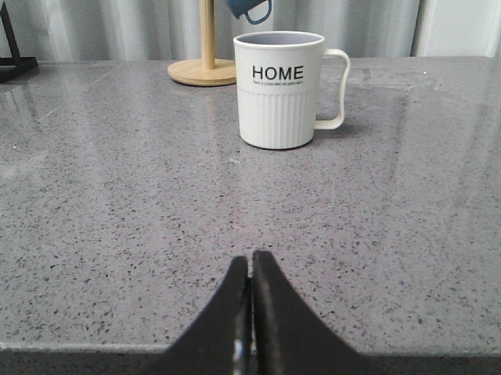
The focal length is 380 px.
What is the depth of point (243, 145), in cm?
36.5
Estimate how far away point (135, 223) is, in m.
0.25
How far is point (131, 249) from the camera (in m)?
0.23
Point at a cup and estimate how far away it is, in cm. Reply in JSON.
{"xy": [279, 91], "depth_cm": 32.5}
